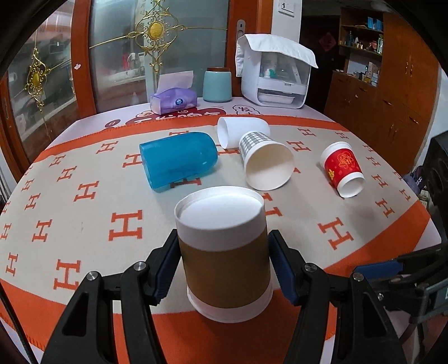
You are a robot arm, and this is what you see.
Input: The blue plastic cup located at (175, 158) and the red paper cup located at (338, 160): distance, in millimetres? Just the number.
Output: 252
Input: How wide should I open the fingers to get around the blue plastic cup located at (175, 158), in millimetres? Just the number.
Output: 62
